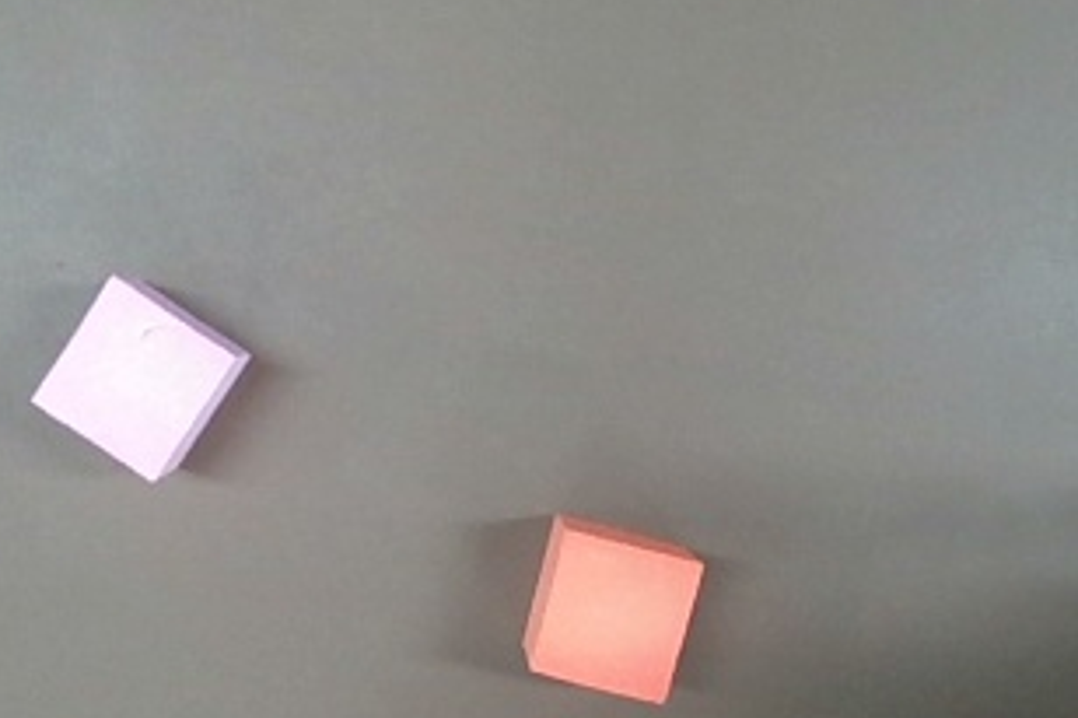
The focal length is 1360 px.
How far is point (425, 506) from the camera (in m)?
0.620
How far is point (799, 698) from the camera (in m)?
0.633
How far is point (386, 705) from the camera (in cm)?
62.8
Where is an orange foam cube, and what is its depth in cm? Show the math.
Position in the image: (614, 597)
Edges: (592, 688), (631, 532)
Apparent size = √((631 − 592)² + (688 − 532)²) = 161 px
Actual size ≈ 6.8 cm
Distance = focal length × actual size ÷ apparent size = 1360 × 6.8 ÷ 161 = 57.4 cm
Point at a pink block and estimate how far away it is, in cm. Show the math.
Position in the image: (141, 376)
Edges: (95, 444), (184, 310)
Apparent size = √((184 − 95)² + (444 − 310)²) = 161 px
Actual size ≈ 6.6 cm
Distance = focal length × actual size ÷ apparent size = 1360 × 6.6 ÷ 161 = 55.8 cm
